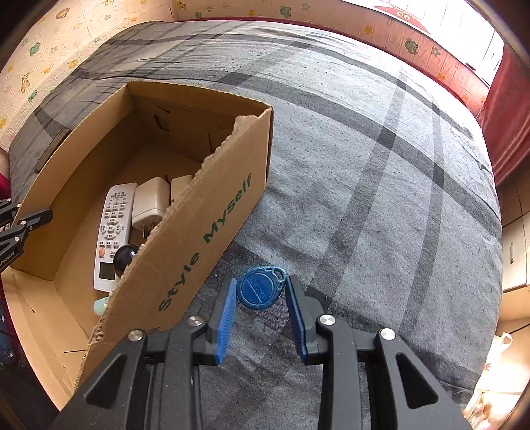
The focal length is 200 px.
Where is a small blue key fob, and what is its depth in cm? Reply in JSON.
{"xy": [260, 287], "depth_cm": 11.8}
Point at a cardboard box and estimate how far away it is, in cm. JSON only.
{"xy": [149, 130], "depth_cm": 24.0}
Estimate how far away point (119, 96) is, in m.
0.170
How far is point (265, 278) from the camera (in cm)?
12.0
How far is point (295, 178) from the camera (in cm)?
23.4
